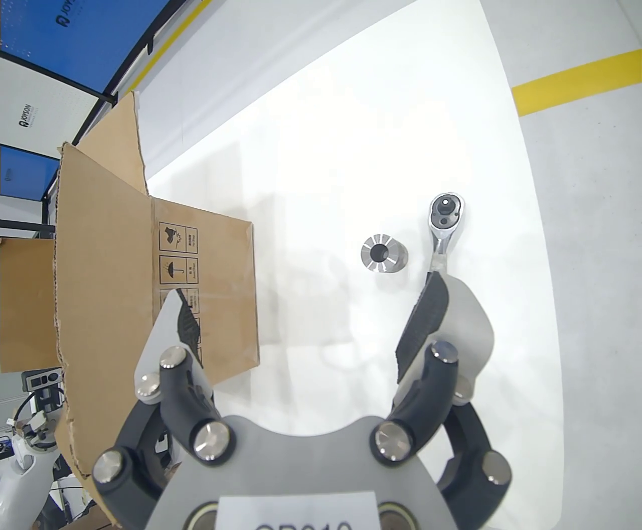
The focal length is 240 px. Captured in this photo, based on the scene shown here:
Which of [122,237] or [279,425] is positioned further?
[279,425]

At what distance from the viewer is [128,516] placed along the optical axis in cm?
5.1

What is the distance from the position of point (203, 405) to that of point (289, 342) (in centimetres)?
30.3

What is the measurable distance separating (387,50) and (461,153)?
0.539ft

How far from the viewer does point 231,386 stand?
41.8cm

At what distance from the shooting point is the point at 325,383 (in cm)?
32.6

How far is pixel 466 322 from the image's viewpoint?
0.08 meters

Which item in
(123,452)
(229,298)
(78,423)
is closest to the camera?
(123,452)

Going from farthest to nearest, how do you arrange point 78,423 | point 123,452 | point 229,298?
point 229,298 > point 78,423 > point 123,452

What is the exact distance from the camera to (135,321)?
0.23 metres

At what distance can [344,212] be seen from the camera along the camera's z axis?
32.1 centimetres

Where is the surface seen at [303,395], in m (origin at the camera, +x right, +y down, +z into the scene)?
(-0.019, 0.192, 0.343)

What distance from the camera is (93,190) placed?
0.627 feet

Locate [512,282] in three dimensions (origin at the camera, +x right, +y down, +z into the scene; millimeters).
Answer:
(188, 22, 228)

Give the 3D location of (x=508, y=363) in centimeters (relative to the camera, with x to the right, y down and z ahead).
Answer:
(18.4, 9.9, 22.6)

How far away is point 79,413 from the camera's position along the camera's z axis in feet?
0.53

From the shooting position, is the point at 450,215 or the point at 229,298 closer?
the point at 450,215

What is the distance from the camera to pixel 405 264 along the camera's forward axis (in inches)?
10.69

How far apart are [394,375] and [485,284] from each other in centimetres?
14.1

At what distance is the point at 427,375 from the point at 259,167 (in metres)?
0.40

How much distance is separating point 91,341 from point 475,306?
0.844ft

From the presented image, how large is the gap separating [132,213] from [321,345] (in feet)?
0.87

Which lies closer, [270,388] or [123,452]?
[123,452]
